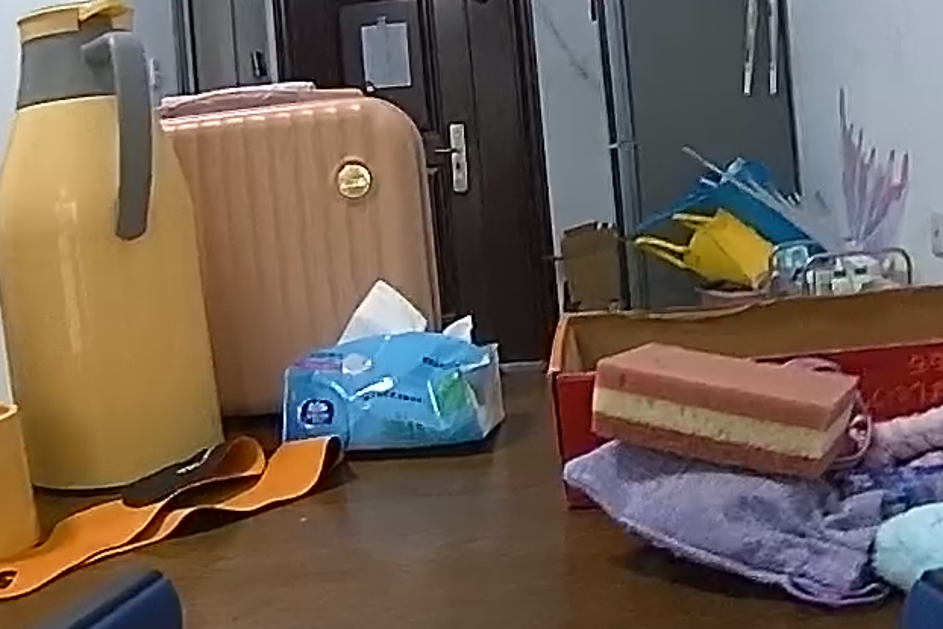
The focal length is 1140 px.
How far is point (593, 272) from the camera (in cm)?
454.9
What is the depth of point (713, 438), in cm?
44.3
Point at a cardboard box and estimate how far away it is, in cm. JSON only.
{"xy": [925, 352], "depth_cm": 54.3}
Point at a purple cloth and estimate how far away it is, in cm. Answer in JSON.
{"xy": [798, 537], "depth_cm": 42.3}
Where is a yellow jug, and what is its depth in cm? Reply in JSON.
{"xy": [99, 284], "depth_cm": 64.9}
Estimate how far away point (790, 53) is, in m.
3.30
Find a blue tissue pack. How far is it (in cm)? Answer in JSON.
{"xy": [378, 393], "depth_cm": 70.1}
